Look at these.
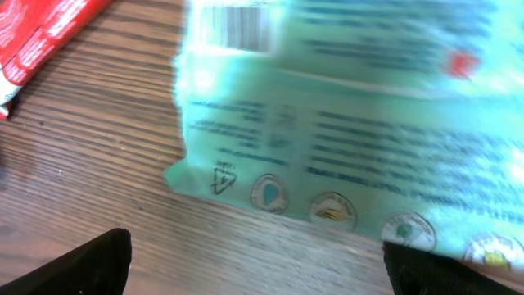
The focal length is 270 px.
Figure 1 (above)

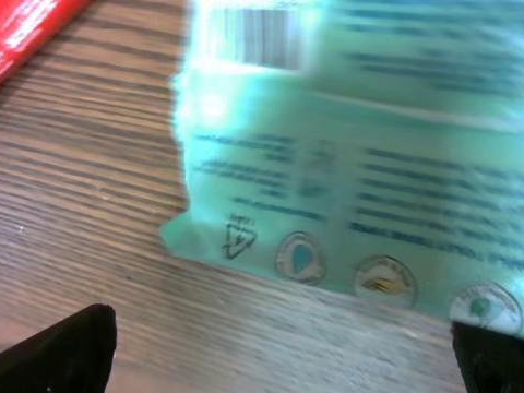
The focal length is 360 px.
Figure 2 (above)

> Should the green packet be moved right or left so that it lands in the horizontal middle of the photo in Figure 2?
Left
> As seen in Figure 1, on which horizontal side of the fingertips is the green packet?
Right
